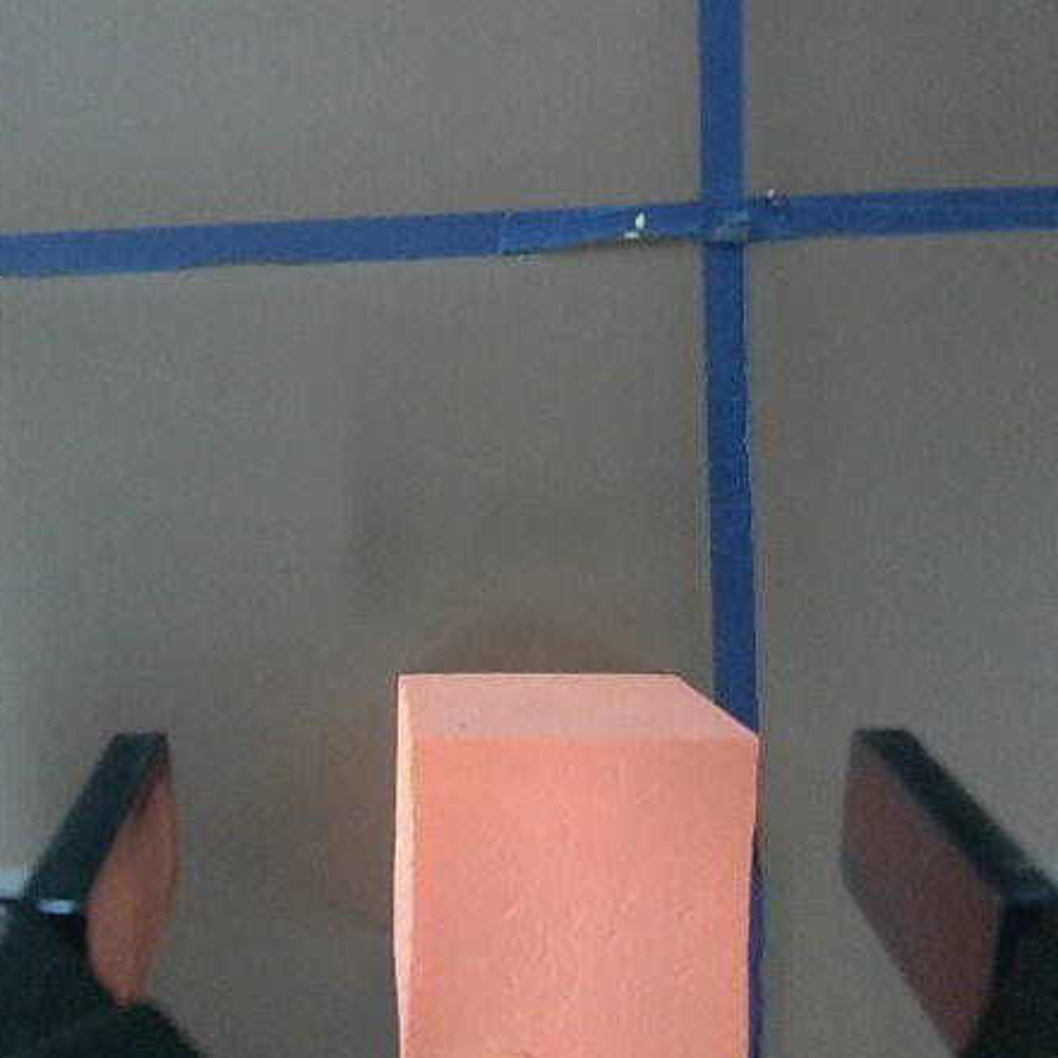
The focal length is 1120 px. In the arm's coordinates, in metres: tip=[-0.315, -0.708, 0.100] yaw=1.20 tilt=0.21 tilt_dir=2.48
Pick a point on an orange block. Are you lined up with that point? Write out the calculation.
Orange block: pixel (574, 809)
Where the gripper would land: (477, 702)
Gap right in the picture: about 0.016 m
Gap up in the picture: about -0.015 m
Picture right, in the arm's axes = (cos(yaw), sin(yaw)) = (cos(1.20), sin(1.20)) = (0.362, 0.932)
Picture up, in the arm's axes = (-sin(yaw), cos(yaw)) = (-0.932, 0.362)
Move = gap right * picture right + gap up * picture up = 0.016 * (0.362, 0.932) + (-0.015) * (-0.932, 0.362) = (0.020, 0.009) m
New position = tip + move = (-0.315, -0.708) + (0.020, 0.009) = (-0.295, -0.699) m
Distance to move = sqrt(0.020^2 + 0.009^2) = 0.022 m
Lined up (within 0.02 m)? 0.022 >= 0.02, so no
